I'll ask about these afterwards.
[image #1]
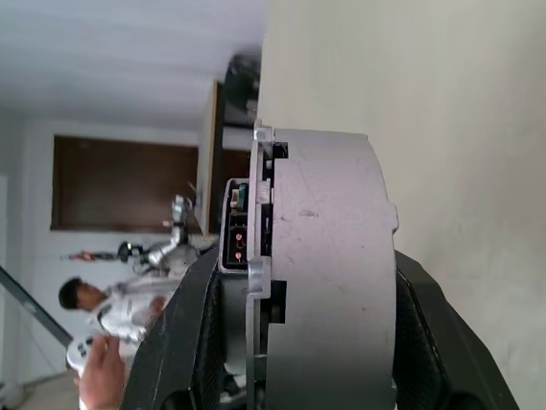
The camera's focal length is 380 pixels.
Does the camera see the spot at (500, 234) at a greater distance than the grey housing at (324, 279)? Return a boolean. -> True
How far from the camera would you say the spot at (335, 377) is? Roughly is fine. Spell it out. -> Three inches.
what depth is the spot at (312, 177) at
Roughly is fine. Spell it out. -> Three inches.
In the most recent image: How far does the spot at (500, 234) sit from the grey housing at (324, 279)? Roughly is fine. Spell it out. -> Five inches.
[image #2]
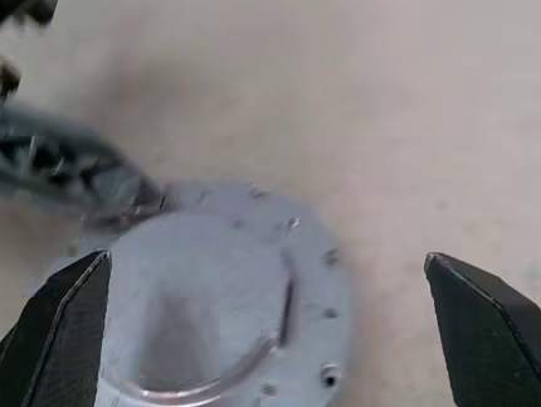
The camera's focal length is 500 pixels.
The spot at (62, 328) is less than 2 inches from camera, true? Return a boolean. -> False
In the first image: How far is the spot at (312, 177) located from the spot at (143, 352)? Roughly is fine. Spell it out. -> Two inches.
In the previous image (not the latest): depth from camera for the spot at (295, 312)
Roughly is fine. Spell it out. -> Three inches.
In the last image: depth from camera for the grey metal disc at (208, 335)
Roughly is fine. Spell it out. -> Five inches.
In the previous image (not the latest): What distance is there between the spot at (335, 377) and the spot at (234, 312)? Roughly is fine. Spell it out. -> One inch.
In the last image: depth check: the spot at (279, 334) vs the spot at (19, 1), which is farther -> The spot at (19, 1).
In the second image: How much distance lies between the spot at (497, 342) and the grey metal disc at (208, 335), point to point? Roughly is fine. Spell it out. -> Three inches.
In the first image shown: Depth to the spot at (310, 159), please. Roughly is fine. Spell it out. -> Three inches.
